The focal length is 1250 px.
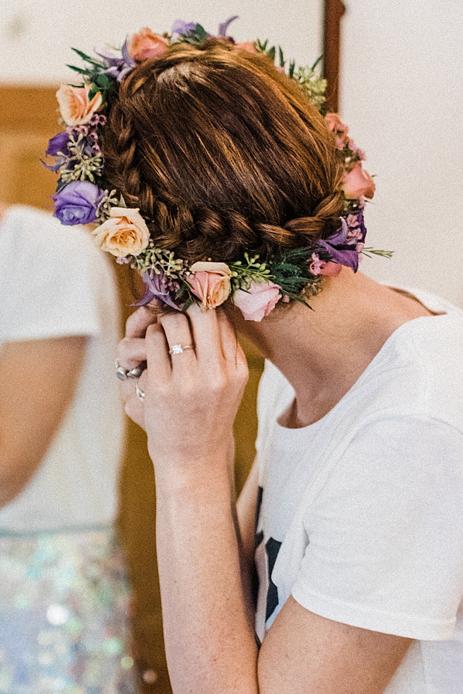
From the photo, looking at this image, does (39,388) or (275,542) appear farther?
(39,388)

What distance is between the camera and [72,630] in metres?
1.37

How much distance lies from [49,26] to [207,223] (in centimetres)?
44

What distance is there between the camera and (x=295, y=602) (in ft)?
3.11

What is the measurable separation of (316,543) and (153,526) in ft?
1.60

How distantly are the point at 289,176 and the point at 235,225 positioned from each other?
0.18 feet

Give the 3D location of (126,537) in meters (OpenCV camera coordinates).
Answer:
(-0.12, 0.21, 1.39)

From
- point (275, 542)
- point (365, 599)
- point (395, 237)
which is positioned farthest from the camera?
point (395, 237)

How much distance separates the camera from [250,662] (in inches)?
37.7

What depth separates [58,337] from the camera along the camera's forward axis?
52.5 inches

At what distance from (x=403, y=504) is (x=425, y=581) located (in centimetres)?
6

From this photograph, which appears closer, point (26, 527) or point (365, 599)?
point (365, 599)

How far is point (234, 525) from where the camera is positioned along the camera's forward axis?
1015 mm

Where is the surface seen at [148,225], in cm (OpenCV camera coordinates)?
(-6, -9, 95)

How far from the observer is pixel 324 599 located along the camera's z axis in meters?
0.92

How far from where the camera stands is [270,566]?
43.9 inches

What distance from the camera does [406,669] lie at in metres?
1.00

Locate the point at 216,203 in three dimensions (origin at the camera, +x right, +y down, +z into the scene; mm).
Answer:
(-11, -107, 933)

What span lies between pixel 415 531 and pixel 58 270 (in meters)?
0.55

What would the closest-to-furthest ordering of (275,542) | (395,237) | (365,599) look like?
(365,599)
(275,542)
(395,237)

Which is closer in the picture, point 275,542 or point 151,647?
point 275,542

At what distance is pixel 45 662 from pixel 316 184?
67cm

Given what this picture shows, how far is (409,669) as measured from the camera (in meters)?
1.00
